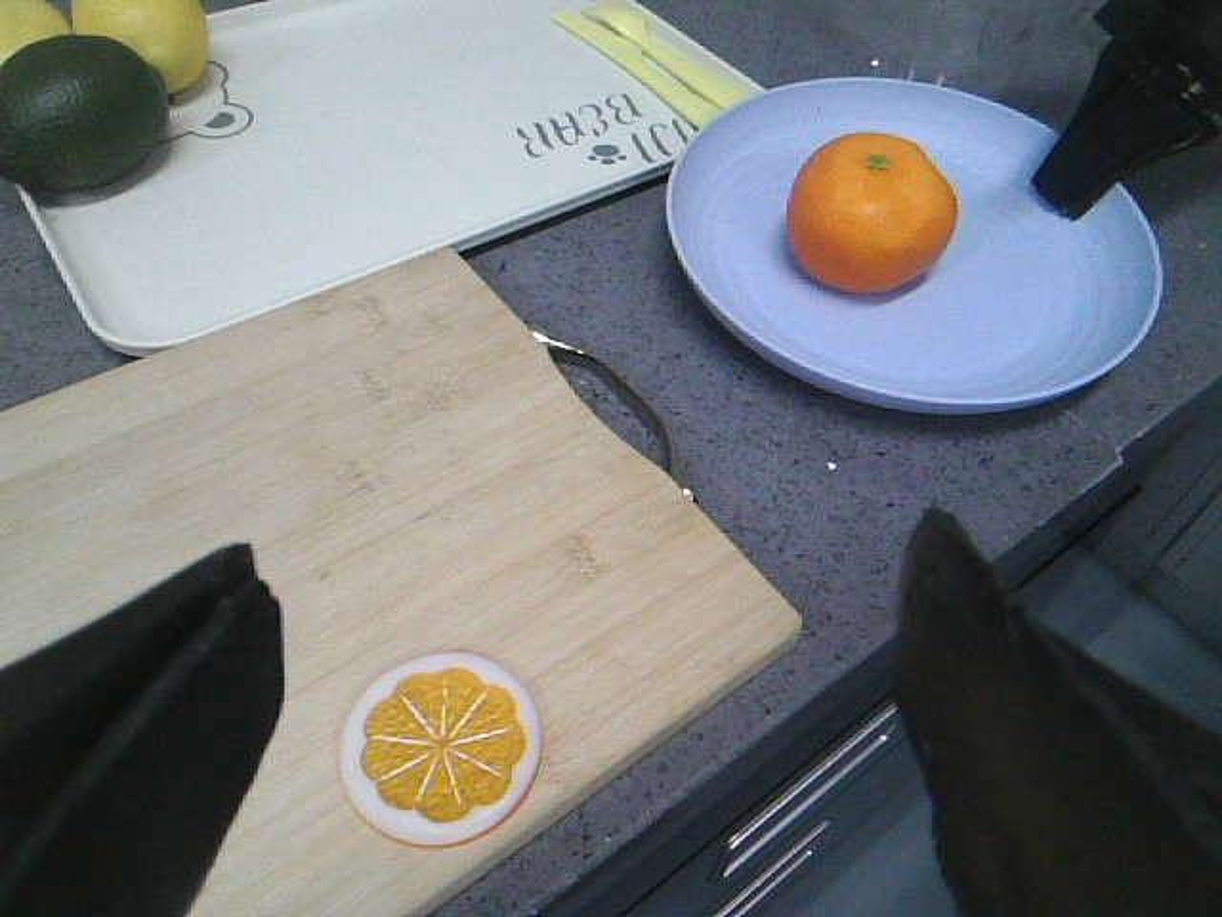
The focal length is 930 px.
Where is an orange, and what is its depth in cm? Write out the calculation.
Location: (871, 214)
Edge pixels: (811, 156), (924, 270)
Size in pixels = sqrt((924 - 811)**2 + (270 - 156)**2) = 161 px
Real size ~ 7.4 cm
Depth = focal length * real size / size in pixels = 930 * 7.4 / 161 = 42.7 cm
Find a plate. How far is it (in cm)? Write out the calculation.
Location: (1037, 300)
Edge pixels: (667, 211), (1162, 282)
Size in pixels = sqrt((1162 - 667)**2 + (282 - 211)**2) = 500 px
Real size ~ 22.6 cm
Depth = focal length * real size / size in pixels = 930 * 22.6 / 500 = 42.0 cm
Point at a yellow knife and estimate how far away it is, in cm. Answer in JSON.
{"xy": [596, 33], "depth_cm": 59.8}
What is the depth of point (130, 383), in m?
0.37
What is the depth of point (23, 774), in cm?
6.5
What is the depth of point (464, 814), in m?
0.27
